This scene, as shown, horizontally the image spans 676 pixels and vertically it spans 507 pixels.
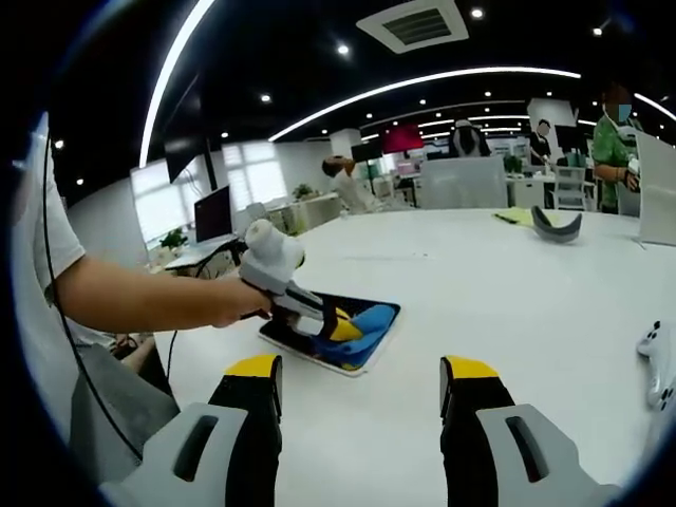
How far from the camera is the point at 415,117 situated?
16.154 feet

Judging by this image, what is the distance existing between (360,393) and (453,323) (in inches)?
6.58

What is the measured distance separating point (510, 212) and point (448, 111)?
5.64 m

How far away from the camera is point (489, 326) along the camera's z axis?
263 mm

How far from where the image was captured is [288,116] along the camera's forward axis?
13.136 feet

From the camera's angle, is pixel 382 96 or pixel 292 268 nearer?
pixel 292 268

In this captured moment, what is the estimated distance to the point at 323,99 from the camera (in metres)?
3.62

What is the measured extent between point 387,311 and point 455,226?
544 mm

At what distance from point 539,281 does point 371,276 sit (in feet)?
1.21

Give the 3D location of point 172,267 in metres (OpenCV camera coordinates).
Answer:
(-0.842, 0.042, 0.793)

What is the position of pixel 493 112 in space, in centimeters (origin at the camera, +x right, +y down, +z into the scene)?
(374.6, -388.5, 407.0)

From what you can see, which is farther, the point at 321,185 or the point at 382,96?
the point at 321,185

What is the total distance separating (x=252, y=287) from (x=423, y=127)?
6.32 metres

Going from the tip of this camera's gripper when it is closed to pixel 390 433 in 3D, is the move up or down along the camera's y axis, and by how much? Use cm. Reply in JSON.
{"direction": "down", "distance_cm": 11.4}

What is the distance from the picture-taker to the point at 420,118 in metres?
4.91

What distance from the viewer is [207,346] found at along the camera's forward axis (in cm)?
35.1

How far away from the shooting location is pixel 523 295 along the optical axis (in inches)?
11.67

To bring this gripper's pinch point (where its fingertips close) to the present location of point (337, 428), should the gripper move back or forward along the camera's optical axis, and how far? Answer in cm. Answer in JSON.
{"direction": "forward", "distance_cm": 5.4}

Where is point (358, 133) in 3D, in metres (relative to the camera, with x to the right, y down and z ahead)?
(0.166, -3.451, 5.463)

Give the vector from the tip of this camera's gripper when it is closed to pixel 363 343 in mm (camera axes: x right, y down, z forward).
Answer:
(4, 60, 159)

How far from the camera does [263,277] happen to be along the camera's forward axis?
0.24 metres

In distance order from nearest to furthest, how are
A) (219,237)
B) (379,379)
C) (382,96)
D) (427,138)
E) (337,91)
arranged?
(379,379)
(219,237)
(337,91)
(382,96)
(427,138)

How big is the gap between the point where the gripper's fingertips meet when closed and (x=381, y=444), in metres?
0.12

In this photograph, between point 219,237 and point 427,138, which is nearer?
point 219,237

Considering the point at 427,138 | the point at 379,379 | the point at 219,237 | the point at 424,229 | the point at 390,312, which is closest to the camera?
the point at 379,379

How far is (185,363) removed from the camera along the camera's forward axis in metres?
0.30

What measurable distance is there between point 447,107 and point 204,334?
231.11 inches
